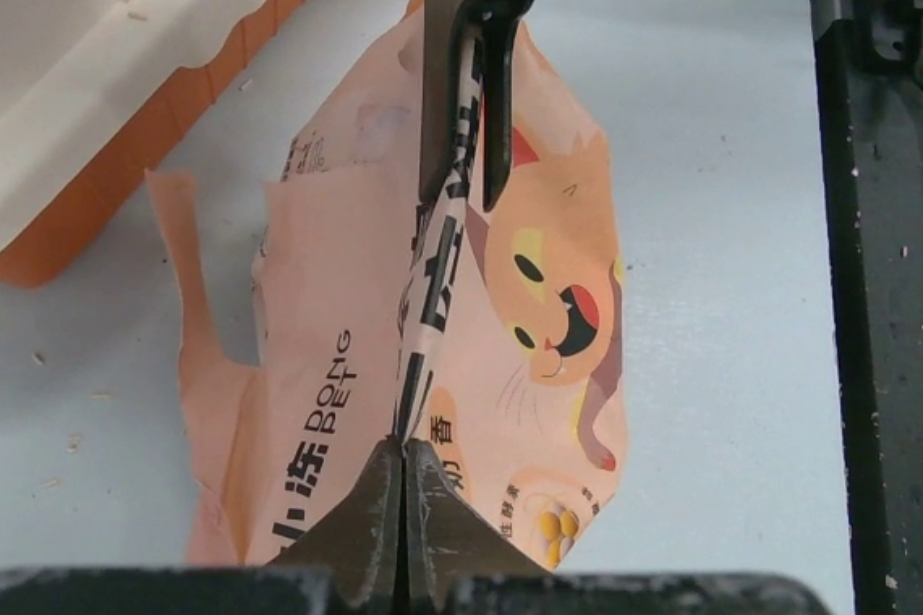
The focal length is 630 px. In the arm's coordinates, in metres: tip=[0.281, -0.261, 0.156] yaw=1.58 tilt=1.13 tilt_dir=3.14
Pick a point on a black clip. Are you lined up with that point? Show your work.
Black clip: at (491, 0)
Going straight down, the gripper lands at: (404, 437)
Gap right in the image ≈ 0.020 m
Gap up in the image ≈ 0.094 m
Image right, in the arm's axes = (cos(yaw), sin(yaw)) = (cos(1.58), sin(1.58)) = (-0.009, 1.000)
Image up, in the arm's axes = (-sin(yaw), cos(yaw)) = (-1.000, -0.009)
Move = gap right * image right + gap up * image up = 0.020 * (-0.009, 1.000) + 0.094 * (-1.000, -0.009) = (-0.094, 0.019) m
Target = tip + move = (0.281, -0.261) + (-0.094, 0.019) = (0.187, -0.242) m
Distance to move = sqrt((-0.094)^2 + 0.019^2) = 0.096 m
Lined up (within 0.02 m)? 0.096 >= 0.02, so no
